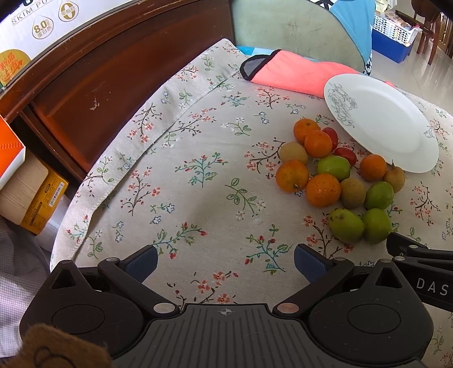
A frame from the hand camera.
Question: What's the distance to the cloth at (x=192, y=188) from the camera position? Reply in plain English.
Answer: The cloth at (x=192, y=188) sits about 21.9 cm away.

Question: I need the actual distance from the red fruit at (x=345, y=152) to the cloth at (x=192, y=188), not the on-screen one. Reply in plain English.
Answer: Around 17.0 cm, point to point.

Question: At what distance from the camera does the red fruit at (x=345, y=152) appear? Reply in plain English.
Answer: Around 20.1 cm.

